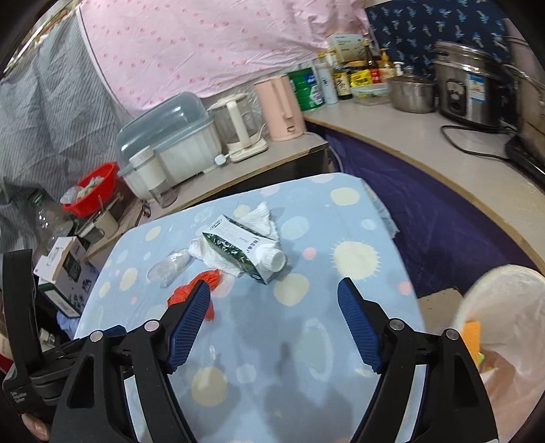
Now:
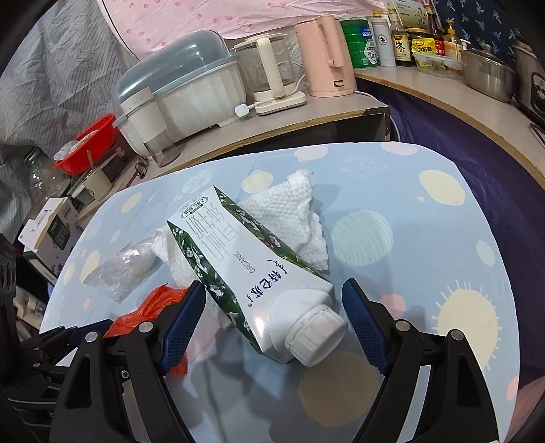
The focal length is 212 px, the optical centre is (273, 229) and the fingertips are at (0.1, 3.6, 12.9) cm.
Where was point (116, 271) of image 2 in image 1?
[167, 265]
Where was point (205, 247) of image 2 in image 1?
[227, 238]
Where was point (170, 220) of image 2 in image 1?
[204, 232]
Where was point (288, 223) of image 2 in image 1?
[260, 227]
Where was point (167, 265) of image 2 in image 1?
[200, 259]
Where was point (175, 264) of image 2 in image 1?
[206, 256]
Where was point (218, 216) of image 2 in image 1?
[229, 226]
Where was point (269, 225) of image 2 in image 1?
[251, 229]
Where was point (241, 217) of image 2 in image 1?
[239, 225]
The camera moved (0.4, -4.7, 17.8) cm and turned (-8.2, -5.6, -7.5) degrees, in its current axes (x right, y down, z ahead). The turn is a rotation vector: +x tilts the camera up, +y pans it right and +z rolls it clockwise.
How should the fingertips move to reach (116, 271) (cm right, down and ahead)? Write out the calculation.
Same point in image 1: (167, 265)
Lens distortion: too large to triangulate
Depth by eye ≈ 16.3 cm
Right of the camera ≈ -15.5 cm
Down from the camera ≈ 4.1 cm
From the fingertips = (right, down, depth) - fingertips = (-15.5, 4.1, 16.3) - (0.1, 3.6, 12.9) = (-15.6, 0.5, 3.4) cm
Would the fingertips close on that exact spot? no
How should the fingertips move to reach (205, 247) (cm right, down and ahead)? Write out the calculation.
Same point in image 1: (227, 238)
Lens distortion: small
Corrected for the turn = (227, 238) rotated by (8.2, 5.6, 7.5) degrees = (249, 203)
Shift in x = 249 - 205 = 44 px
Pixels from centre = 249 - 273 = -24 px
Depth = (focal length · move right - pixels from centre · move ahead) / shift = (212 · 0.4 - (-24) · 17.8) / 44 = (84.8 - (-427.2)) / 44 = 512 / 44 = 11.6 cm
Right of the camera ≈ -3.9 cm
Down from the camera ≈ 1.1 cm
From the fingertips = (right, down, depth) - fingertips = (-3.9, 1.1, 11.6) - (0.1, 3.6, 12.9) = (-4.0, -2.5, -1.3) cm
Would the fingertips close on that exact spot? no
